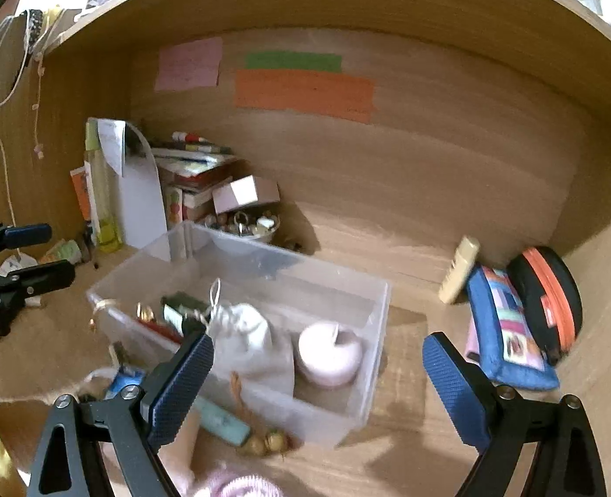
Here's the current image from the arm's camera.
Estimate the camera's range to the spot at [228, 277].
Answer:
From where the picture was taken, the spot at [228, 277] is about 33.5 centimetres away.
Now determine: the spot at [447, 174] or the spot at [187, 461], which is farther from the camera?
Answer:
Between the spot at [447, 174] and the spot at [187, 461], the one lying at greater depth is the spot at [447, 174].
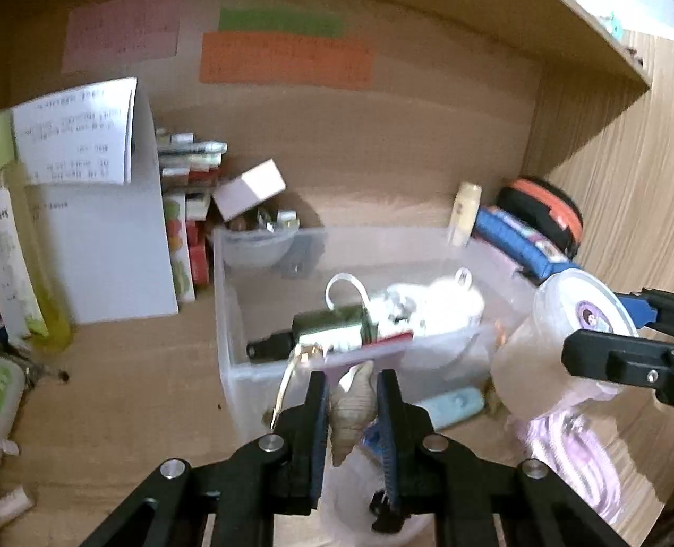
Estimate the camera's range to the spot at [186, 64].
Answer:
From where the picture was taken, the spot at [186, 64] is about 28.1 centimetres away.
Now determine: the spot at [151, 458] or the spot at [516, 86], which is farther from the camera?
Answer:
Between the spot at [151, 458] and the spot at [516, 86], the one lying at greater depth is the spot at [516, 86].
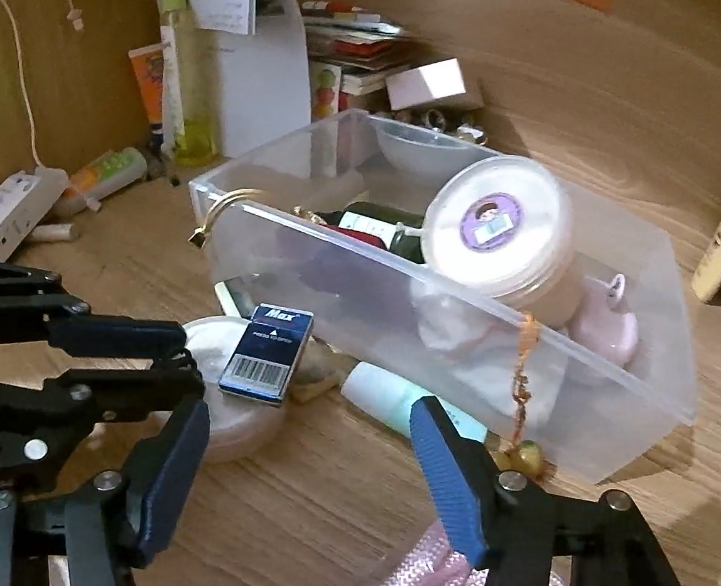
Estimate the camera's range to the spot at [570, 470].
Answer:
From where the picture was taken, the spot at [570, 470] is about 15.9 centimetres away.
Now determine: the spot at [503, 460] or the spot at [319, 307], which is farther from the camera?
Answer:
Between the spot at [503, 460] and the spot at [319, 307], the one lying at greater depth is the spot at [319, 307].
